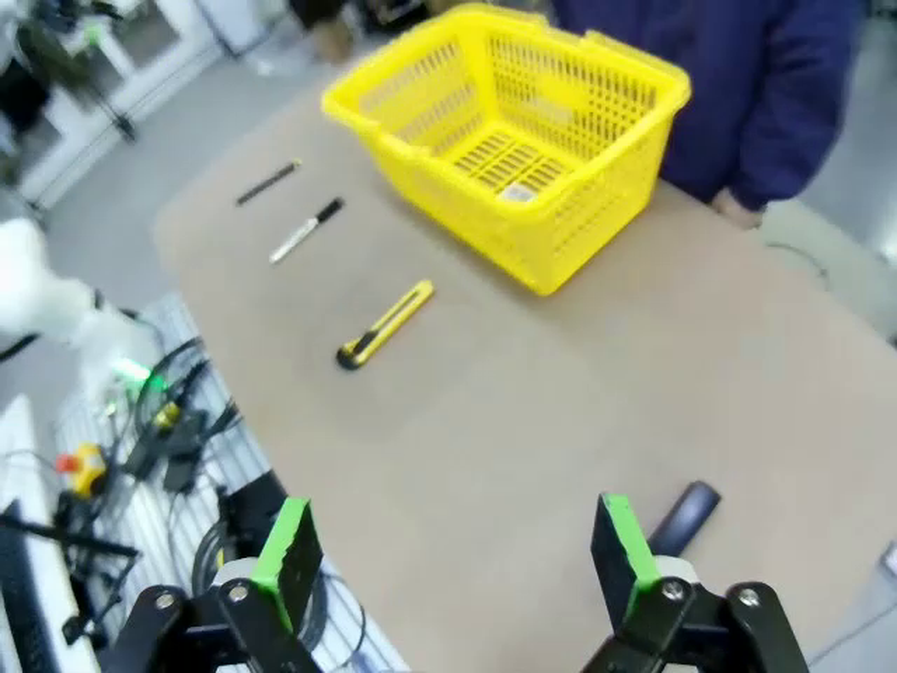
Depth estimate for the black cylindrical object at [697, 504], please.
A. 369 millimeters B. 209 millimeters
A
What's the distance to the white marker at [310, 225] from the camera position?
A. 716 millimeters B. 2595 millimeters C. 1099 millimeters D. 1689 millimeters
A
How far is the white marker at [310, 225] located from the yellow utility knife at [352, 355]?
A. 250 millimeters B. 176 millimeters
A
